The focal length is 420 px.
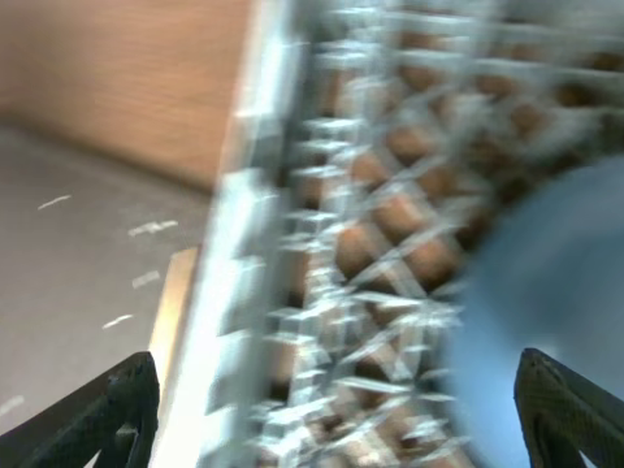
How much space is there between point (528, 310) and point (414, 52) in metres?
0.201

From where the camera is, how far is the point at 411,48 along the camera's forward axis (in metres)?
0.295

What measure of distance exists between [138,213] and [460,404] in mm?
252

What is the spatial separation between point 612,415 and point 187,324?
0.274 meters

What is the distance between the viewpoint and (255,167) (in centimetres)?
22.8

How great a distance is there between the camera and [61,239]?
0.324 meters

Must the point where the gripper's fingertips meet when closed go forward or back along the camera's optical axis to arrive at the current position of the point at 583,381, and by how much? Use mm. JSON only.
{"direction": "back", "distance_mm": 17}

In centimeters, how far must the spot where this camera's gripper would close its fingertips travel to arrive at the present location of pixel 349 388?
19.1

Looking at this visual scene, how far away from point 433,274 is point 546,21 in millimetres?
181

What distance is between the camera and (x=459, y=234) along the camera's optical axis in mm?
277

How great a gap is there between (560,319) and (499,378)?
0.036 meters

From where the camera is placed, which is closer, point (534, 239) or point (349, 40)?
point (534, 239)

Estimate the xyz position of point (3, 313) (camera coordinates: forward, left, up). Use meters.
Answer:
(0.323, 0.226, -0.059)

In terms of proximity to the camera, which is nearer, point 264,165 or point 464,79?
point 264,165

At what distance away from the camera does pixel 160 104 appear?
1.093ft

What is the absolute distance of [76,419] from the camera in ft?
0.239

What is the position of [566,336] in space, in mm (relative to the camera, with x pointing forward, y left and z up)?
(162, -102, -41)

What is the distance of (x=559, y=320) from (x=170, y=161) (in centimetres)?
27.6

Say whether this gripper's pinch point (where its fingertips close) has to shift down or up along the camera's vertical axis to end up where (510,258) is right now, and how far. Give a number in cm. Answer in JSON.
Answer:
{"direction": "up", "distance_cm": 2.4}

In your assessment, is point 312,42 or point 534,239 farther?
point 312,42

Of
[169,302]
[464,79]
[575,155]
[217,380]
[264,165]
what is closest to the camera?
[217,380]

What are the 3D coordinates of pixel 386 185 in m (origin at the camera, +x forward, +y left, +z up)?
(0.284, -0.051, 0.033)

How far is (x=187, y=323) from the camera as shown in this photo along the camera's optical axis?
11.89 inches

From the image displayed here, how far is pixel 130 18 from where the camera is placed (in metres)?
0.347

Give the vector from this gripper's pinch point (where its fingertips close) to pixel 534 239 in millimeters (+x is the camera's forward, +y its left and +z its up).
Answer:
(83, -91, 32)

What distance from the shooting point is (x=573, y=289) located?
16.4 cm

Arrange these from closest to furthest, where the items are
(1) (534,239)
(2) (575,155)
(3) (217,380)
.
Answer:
(1) (534,239), (3) (217,380), (2) (575,155)
